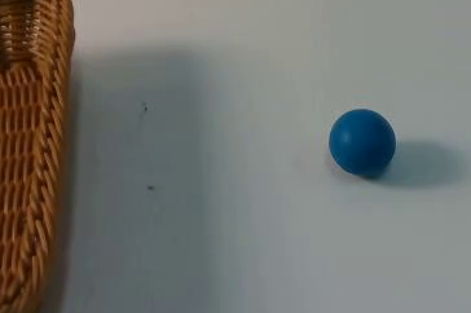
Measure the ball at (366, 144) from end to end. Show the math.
Real span ≈ 4.4 cm
Edge pixels: (331, 127), (392, 157)
Span in the image = sqrt((392 - 331)^2 + (157 - 127)^2) = 68 px
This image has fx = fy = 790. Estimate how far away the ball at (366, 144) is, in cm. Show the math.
Distance = focal length * real span / span in the image = 790 * 4.4 / 68 = 51.1 cm
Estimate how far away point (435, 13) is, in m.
0.639
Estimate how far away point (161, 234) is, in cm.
49.8
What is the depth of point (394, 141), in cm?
50.8
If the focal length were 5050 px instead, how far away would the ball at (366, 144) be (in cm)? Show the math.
Distance = focal length * real span / span in the image = 5050 * 4.4 / 68 = 326.8 cm
